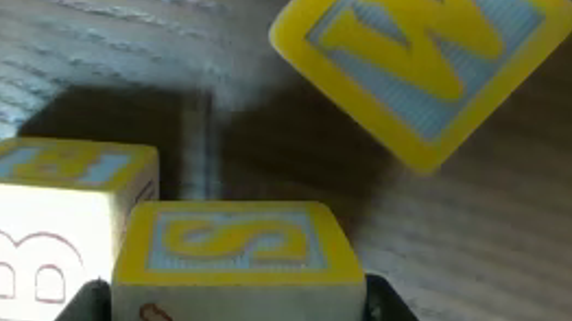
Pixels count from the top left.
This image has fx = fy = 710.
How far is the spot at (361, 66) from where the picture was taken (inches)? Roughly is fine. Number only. 4
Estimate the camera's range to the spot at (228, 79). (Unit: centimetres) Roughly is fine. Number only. 13
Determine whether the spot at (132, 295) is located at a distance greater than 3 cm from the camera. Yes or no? Yes.
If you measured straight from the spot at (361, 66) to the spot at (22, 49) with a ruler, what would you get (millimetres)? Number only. 68
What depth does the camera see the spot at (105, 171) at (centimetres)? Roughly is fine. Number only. 11
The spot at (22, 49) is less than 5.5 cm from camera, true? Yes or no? No.
